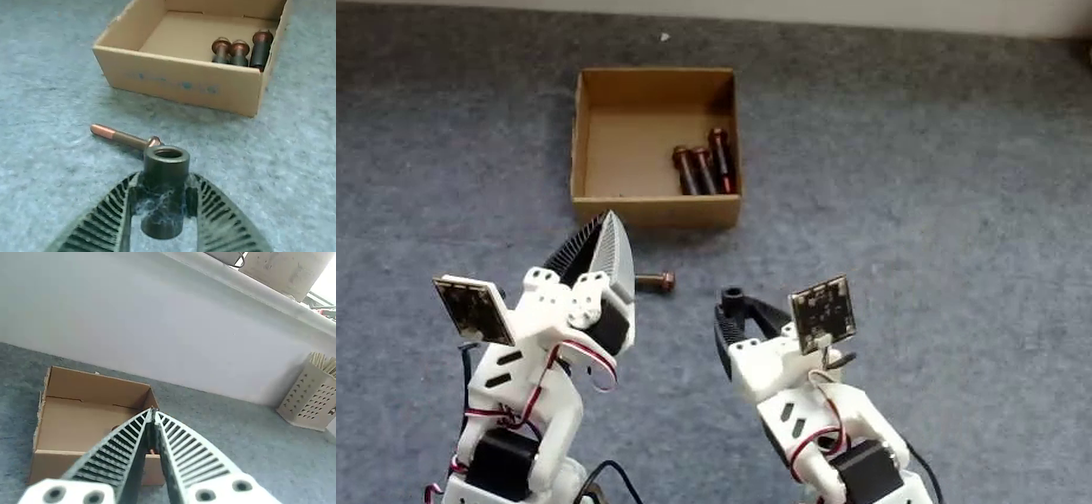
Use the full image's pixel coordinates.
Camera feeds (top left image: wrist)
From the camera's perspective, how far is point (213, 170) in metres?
0.215

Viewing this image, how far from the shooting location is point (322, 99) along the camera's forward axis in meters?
0.240

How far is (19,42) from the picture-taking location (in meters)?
0.393

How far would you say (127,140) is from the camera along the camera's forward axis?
23.9cm

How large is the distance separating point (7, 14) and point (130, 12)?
0.889ft

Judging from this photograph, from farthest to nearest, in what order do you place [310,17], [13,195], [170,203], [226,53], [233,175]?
1. [310,17]
2. [226,53]
3. [13,195]
4. [233,175]
5. [170,203]

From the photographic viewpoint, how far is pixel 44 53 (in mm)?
363

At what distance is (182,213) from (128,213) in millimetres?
22

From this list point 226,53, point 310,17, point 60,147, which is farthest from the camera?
point 310,17

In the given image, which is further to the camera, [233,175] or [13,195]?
[13,195]

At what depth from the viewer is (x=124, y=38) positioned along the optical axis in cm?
30.0

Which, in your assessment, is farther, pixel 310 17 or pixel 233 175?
pixel 310 17

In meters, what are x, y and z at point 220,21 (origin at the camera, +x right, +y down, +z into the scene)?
(0.063, -0.126, 0.336)

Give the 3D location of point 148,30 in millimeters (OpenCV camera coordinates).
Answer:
(-23, -115, 338)

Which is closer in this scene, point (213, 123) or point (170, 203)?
point (170, 203)

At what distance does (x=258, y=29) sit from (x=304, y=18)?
0.057m

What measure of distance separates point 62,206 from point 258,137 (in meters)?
0.164

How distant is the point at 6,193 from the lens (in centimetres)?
23.7

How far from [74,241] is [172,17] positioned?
1.075 ft

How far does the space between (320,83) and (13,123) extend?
0.980 feet

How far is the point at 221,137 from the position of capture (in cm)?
23.4

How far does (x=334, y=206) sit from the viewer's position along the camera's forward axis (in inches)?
7.16

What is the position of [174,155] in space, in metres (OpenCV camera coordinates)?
(0.003, 0.012, 0.117)
